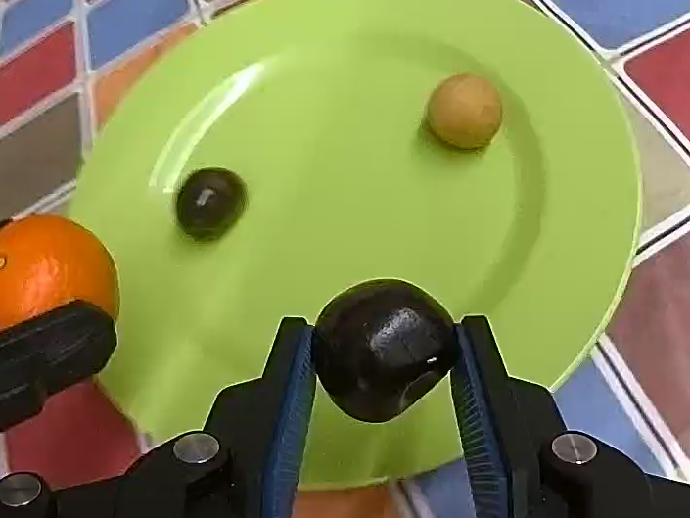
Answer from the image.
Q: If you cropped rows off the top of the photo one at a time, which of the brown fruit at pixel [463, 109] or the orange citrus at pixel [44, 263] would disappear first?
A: The brown fruit.
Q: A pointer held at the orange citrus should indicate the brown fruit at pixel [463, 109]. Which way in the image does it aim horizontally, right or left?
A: Right.
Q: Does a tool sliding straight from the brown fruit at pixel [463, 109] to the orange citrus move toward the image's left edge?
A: Yes.
